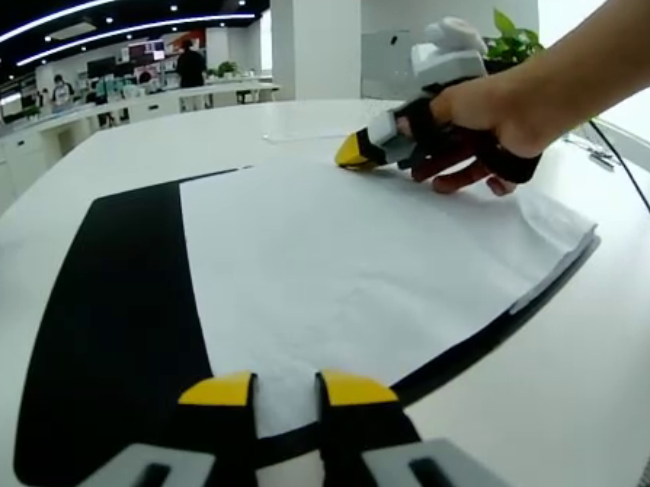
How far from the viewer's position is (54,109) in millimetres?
3418

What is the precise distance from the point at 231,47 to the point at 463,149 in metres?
7.12

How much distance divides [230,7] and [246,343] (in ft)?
23.85

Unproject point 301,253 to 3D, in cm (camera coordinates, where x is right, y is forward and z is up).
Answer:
(-1.5, 20.0, -0.7)

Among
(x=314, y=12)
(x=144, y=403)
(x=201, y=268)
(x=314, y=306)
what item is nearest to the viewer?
(x=144, y=403)

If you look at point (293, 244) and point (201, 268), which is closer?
point (201, 268)

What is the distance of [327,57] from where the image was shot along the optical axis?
8.276 feet

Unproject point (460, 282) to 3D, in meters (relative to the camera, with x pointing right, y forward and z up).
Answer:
(0.082, 0.171, -0.024)

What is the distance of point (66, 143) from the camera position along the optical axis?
6.357ft

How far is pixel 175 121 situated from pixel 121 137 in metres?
0.17

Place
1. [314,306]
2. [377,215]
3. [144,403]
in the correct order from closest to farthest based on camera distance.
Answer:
[144,403]
[314,306]
[377,215]

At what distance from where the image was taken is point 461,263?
0.19 meters

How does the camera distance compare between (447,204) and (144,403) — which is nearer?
(144,403)

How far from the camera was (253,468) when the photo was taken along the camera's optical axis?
0.280 feet

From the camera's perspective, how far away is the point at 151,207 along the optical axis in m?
0.26

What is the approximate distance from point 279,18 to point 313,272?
10.326 feet

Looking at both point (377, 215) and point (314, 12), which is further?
point (314, 12)

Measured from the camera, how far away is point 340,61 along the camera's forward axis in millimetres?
2609

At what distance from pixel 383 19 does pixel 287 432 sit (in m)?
4.03

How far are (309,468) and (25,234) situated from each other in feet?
1.15

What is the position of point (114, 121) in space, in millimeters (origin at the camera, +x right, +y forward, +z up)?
(-3561, 4031, 2115)

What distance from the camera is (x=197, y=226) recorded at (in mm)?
231

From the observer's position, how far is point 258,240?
213 mm
